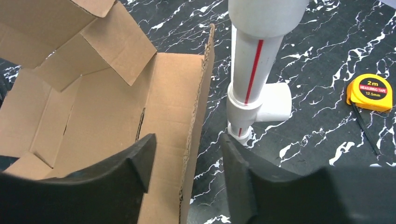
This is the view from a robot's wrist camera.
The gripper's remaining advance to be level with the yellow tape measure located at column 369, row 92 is 6 inches.
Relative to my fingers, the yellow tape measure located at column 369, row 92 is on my right.
